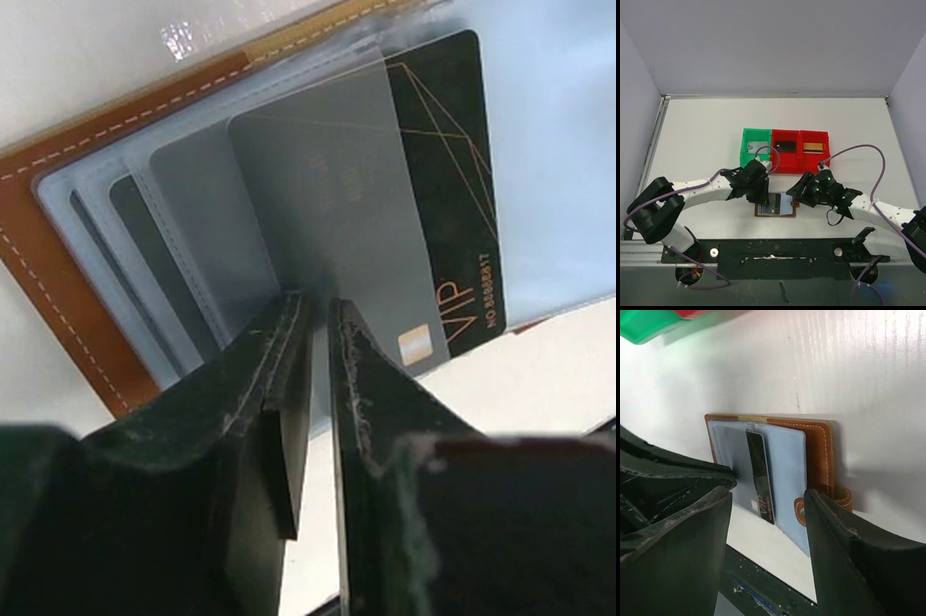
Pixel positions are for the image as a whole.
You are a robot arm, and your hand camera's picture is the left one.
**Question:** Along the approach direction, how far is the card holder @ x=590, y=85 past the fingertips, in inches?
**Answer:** 1.5 inches

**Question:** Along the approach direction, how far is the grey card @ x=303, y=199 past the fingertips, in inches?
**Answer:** 0.4 inches

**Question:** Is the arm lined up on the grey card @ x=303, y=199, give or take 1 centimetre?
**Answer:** no

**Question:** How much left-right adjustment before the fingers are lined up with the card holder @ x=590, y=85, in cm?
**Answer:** 6.0 centimetres right

